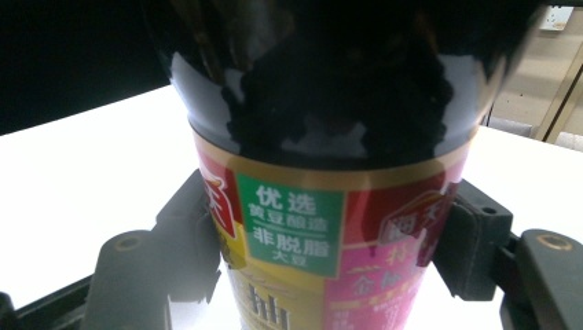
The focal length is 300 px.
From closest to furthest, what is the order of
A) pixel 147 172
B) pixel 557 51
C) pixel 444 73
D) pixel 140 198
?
pixel 444 73 < pixel 140 198 < pixel 147 172 < pixel 557 51

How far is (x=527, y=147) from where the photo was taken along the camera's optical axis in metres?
0.31

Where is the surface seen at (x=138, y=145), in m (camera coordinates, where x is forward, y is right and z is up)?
(0.306, -0.157, 0.020)

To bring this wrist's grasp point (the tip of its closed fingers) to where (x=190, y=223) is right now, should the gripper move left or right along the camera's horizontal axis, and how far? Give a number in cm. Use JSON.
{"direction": "left", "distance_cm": 3.1}

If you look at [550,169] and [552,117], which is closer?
[550,169]

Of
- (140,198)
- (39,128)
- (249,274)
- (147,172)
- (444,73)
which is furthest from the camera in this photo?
(39,128)

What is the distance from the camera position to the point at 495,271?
68 mm

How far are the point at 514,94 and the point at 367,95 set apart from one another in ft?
4.79

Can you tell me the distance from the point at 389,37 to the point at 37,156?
0.38 metres

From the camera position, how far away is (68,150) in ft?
0.99

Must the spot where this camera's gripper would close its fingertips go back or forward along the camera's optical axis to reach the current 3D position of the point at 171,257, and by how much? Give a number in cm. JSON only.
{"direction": "back", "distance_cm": 4.9}

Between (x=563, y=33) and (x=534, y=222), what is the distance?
1.20 m

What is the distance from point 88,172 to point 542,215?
0.37 meters

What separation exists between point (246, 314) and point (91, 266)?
6.67 inches

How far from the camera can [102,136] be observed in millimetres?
323

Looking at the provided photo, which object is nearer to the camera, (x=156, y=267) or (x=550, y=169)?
(x=156, y=267)

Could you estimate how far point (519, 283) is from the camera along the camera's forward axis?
6.1 centimetres

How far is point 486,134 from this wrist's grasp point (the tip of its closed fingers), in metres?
0.32

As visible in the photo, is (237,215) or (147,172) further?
(147,172)

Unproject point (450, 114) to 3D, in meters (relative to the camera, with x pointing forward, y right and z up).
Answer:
(0.037, 0.020, 0.006)

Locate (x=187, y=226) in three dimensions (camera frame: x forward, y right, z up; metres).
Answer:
(0.066, -0.023, -0.014)

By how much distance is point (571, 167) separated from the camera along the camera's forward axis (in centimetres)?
28.4

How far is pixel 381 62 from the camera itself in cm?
3.0

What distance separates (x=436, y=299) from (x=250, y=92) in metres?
0.17

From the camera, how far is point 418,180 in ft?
0.13

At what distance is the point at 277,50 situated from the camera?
0.03m

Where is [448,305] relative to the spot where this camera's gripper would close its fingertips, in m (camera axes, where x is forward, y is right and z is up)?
(0.045, 0.075, -0.069)
